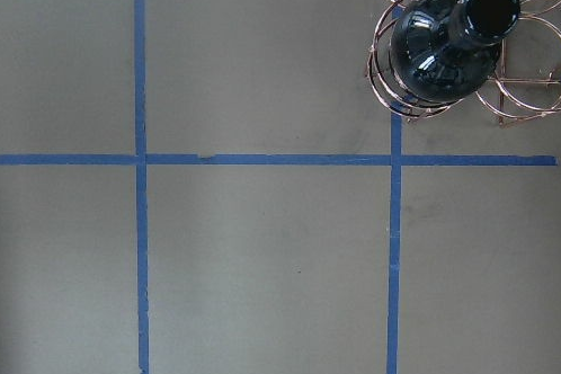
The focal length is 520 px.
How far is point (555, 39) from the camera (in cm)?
49.3
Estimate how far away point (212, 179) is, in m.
0.503
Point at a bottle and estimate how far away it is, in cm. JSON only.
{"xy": [463, 44], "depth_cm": 26.7}
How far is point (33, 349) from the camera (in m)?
0.516
